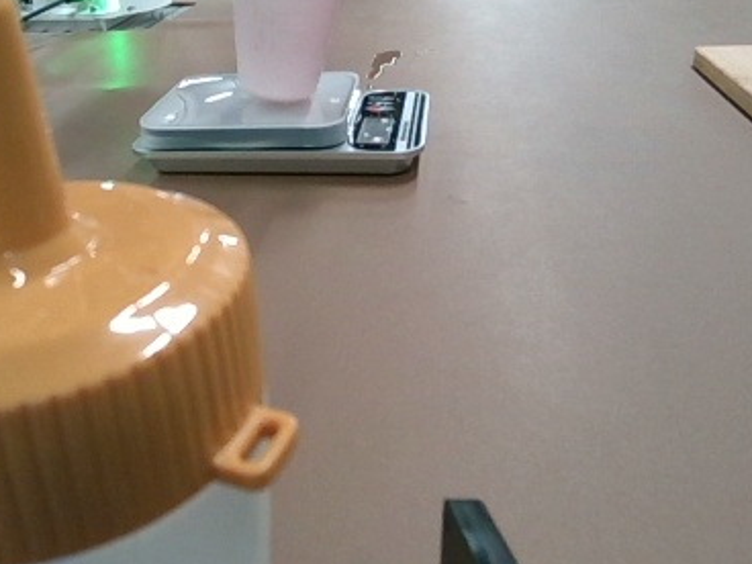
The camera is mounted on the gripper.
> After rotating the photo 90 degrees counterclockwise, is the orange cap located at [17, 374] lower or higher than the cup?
Lower
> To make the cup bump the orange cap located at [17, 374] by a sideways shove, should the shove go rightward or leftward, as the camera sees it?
Leftward
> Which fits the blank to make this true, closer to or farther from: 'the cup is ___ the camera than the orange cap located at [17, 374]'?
Farther from
